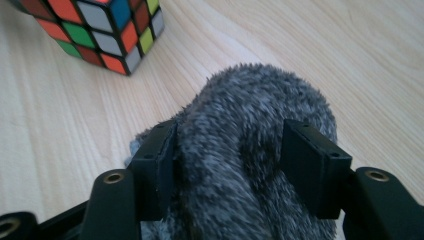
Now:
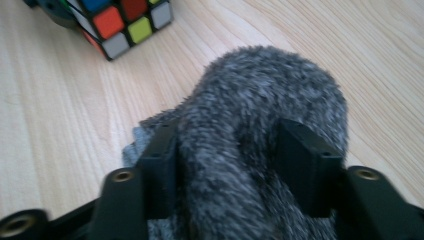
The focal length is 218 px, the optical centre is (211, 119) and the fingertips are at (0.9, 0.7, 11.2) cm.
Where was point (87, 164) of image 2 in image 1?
[89, 181]
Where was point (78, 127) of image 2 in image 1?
[81, 146]
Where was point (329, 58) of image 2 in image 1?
[316, 75]
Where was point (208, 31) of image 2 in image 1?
[202, 52]
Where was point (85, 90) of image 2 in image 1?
[87, 110]
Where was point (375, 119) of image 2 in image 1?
[362, 131]
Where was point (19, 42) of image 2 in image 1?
[25, 67]
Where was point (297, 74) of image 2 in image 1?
[295, 90]
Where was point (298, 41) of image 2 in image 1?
[288, 60]
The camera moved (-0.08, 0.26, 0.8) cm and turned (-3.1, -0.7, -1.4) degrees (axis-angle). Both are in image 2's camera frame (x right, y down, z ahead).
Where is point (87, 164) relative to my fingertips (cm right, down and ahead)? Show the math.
Match in image 1: (89, 181)
Lens distortion: small
With the camera's turn undone = (89, 181) rotated by (3.1, 0.7, 1.4) degrees = (93, 165)
Shift in x = 93 - 87 = 6 px, too small to triangulate
Estimated depth ≈ 11.9 cm
Right of the camera = (x - centre x) * depth / focal length = (87 - 211) * 11.9 / 218 = -6.8 cm
Down from the camera = (y - centre y) * depth / focal length = (164 - 119) * 11.9 / 218 = 2.5 cm
From the fingertips = (right, down, depth) - fingertips = (-6.8, 2.5, 11.9) - (0.9, 0.7, 11.2) = (-7.7, 1.8, 0.7) cm
Between the fingers? no
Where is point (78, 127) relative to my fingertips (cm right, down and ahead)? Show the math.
Match in image 1: (81, 146)
Lens distortion: small
With the camera's turn undone = (81, 146) rotated by (3.1, 0.7, 1.4) degrees = (85, 131)
Shift in x = 85 - 78 = 7 px, too small to triangulate
Estimated depth ≈ 12.6 cm
Right of the camera = (x - centre x) * depth / focal length = (78 - 211) * 12.6 / 218 = -7.7 cm
Down from the camera = (y - centre y) * depth / focal length = (127 - 119) * 12.6 / 218 = 0.5 cm
From the fingertips = (right, down, depth) - fingertips = (-7.7, 0.5, 12.6) - (0.9, 0.7, 11.2) = (-8.6, -0.2, 1.4) cm
Between the fingers? no
